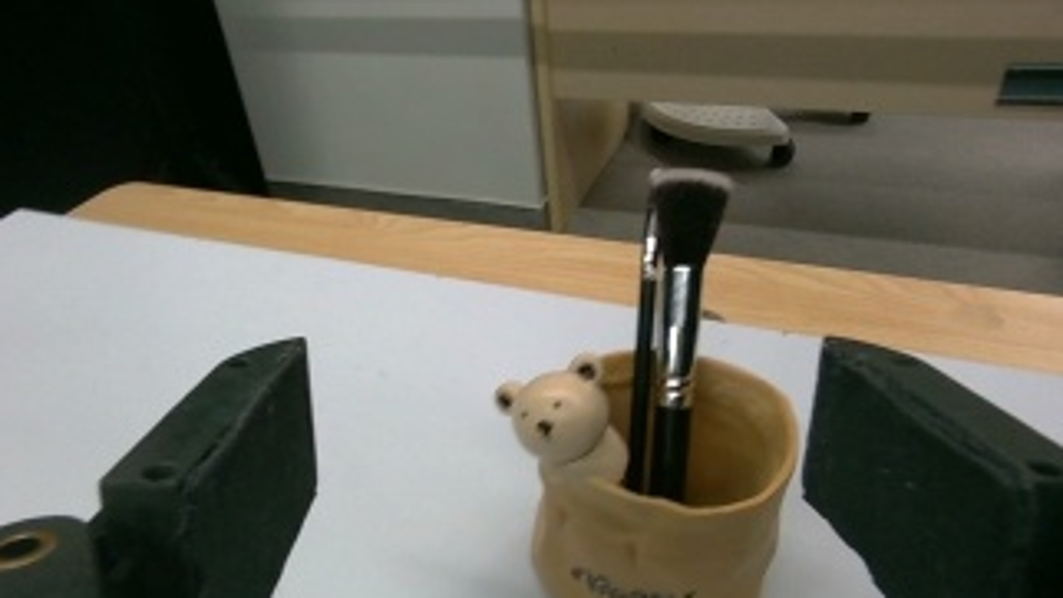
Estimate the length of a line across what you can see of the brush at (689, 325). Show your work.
Real size ≈ 8.8 cm
Edge pixels: (688, 451), (691, 170)
Size in pixels = √((691 − 688)² + (451 − 170)²) = 281 px
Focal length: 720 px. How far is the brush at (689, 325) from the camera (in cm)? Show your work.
Distance from the camera = focal length × real size ÷ size in pixels = 720 × 8.8 ÷ 281 = 22.5 cm
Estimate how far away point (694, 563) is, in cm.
20.4
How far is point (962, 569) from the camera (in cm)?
7.3
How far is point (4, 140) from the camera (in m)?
1.152
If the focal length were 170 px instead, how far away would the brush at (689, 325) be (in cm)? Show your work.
Distance from the camera = focal length × real size ÷ size in pixels = 170 × 8.8 ÷ 281 = 5.3 cm
